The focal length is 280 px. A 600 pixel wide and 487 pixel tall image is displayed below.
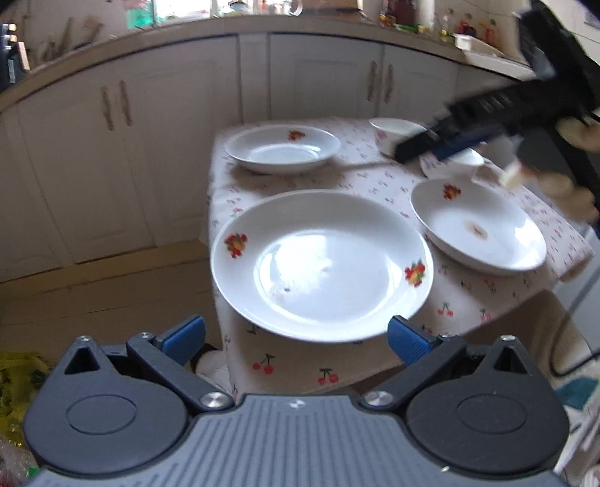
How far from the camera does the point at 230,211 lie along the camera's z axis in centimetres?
32.6

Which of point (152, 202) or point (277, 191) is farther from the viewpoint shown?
point (152, 202)

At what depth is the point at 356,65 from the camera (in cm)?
74.3

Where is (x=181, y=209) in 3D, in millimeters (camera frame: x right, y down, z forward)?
(-404, -146, 906)

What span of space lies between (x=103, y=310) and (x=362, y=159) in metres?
1.014

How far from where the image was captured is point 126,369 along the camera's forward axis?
8.0 cm

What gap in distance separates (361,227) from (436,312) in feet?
0.376

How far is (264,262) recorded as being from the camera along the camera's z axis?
25.2 centimetres

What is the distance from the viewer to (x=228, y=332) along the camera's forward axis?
19.7cm

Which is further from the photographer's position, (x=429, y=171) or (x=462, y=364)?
(x=429, y=171)

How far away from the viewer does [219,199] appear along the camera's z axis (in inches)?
13.78

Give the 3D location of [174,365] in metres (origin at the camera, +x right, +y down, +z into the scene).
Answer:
(-0.037, 0.034, 0.073)

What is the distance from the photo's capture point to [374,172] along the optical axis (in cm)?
40.9

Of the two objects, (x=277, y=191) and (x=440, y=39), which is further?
(x=440, y=39)

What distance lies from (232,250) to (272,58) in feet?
2.313

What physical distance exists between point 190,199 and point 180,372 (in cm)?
91.3

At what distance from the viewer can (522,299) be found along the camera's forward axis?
0.212 meters

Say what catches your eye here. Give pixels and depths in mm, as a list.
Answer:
- cherry-print tablecloth (375,180): 391 mm
- cluttered counter (224,26): 539 mm
